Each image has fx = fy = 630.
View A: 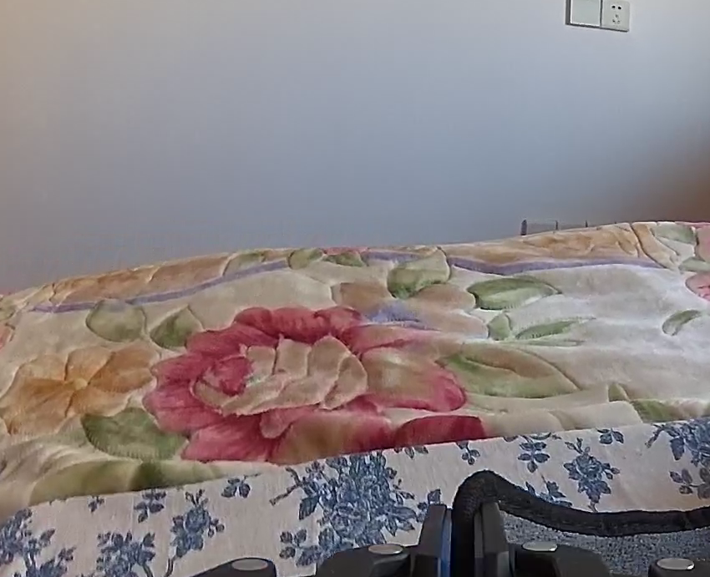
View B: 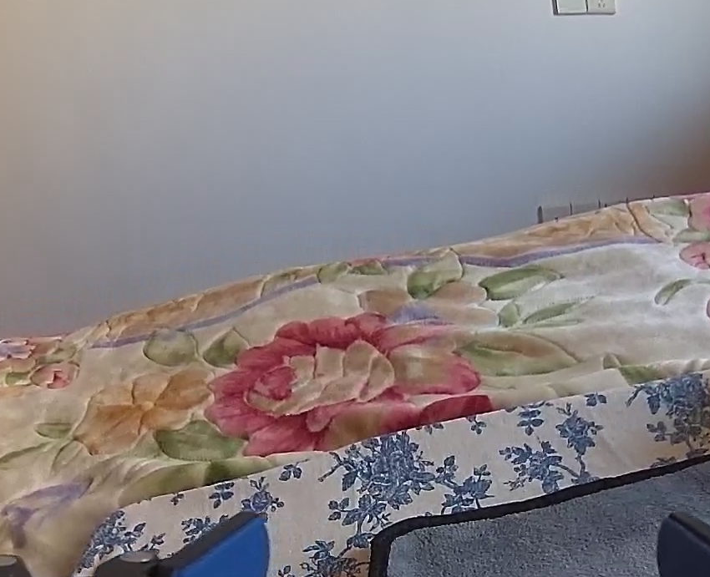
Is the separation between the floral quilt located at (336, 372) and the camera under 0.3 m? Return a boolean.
false

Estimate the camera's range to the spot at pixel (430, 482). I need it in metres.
0.402 m

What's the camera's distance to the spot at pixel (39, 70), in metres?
1.459 m

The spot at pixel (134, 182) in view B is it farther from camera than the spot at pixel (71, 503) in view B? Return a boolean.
true

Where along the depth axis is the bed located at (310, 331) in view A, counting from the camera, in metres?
0.607 m

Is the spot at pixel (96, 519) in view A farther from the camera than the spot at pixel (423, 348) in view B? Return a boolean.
false

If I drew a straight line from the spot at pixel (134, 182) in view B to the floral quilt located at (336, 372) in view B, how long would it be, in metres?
1.170 m

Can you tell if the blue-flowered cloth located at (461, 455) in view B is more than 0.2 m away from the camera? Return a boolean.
true

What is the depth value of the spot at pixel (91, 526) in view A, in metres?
0.324 m

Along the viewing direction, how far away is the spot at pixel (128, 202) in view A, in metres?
1.509 m

